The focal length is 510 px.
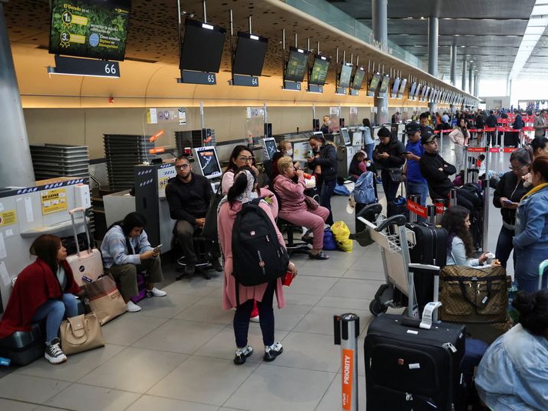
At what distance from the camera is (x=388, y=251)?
4.23 m

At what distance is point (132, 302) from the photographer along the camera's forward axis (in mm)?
5454

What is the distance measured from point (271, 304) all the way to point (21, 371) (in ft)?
6.89

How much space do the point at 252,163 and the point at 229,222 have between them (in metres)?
3.13

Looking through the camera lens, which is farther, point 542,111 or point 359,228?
point 542,111

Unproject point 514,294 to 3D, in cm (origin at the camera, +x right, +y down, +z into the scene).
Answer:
(168, 62, 351)

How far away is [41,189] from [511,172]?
4.87 m

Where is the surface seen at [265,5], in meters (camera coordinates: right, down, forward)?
(-0.12, -2.70, 6.82)

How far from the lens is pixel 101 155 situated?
977 centimetres

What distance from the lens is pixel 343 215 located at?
9.55m

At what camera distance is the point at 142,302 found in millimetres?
5562

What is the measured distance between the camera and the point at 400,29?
89.5 feet

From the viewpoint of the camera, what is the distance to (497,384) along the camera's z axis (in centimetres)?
239

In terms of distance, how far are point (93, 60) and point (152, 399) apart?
11.4 feet

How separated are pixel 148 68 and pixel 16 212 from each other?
7294 millimetres

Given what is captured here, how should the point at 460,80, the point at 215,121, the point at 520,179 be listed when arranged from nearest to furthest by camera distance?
the point at 520,179 < the point at 215,121 < the point at 460,80

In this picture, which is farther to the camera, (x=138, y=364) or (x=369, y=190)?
(x=369, y=190)

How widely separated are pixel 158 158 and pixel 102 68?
209 cm

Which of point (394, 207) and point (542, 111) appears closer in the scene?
point (394, 207)

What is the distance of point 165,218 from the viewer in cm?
674

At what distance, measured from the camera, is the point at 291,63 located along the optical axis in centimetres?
958

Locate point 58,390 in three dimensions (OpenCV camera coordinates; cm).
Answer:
(-160, 137, 378)

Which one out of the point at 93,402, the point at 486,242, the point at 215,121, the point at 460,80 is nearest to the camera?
the point at 93,402
